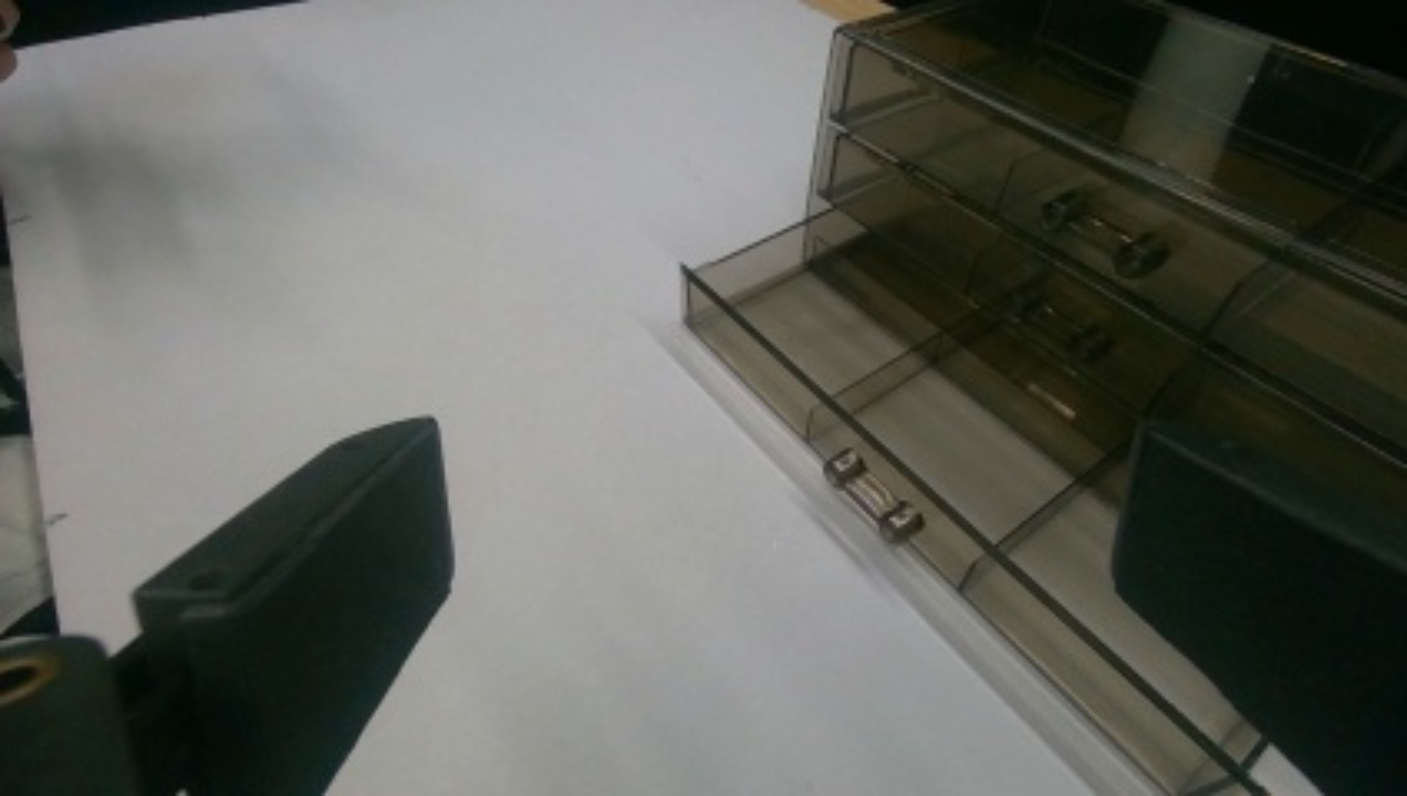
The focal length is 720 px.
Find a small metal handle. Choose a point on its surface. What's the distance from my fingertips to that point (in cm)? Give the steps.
Where the fingertips would meet: at (759, 439), depth ~ 11.2 cm
Small metal handle: at (897, 519), depth ~ 21.5 cm
Ahead = object depth - fingertip depth = 21.5 - 11.2 = 10.3 cm
Right of the fingertips ~ 4.9 cm
Down from the fingertips ~ 3.0 cm
Distance = sqrt(ahead**2 + right**2 + down**2) = sqrt(10.3**2 + 4.9**2 + 3.0**2) = 11.8 cm
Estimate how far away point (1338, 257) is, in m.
0.165
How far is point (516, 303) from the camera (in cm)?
30.5
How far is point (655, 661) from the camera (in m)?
0.203
